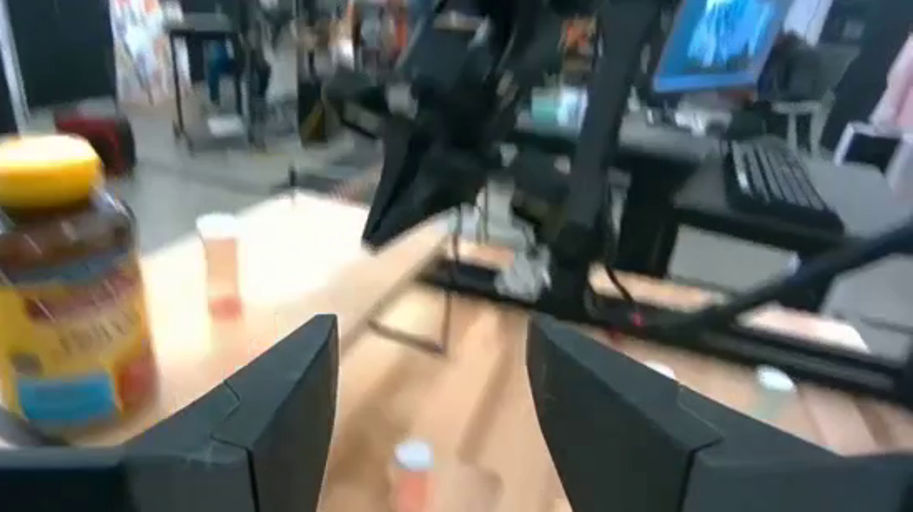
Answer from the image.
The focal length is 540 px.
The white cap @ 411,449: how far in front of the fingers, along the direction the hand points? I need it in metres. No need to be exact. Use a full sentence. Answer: Along the tool axis, the white cap @ 411,449 sits beyond the tool tip by 0.21 metres.
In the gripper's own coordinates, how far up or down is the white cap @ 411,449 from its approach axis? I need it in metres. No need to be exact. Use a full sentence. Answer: The up/down offset of the white cap @ 411,449 from the tool axis, in the gripper's frame, is 0.21 metres down.
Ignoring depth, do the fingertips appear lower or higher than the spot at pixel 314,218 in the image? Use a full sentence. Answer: In the image, the fingertips appear lower than the spot at pixel 314,218.
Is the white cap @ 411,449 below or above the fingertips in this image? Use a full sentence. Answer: In the image, the white cap @ 411,449 is below the fingertips.
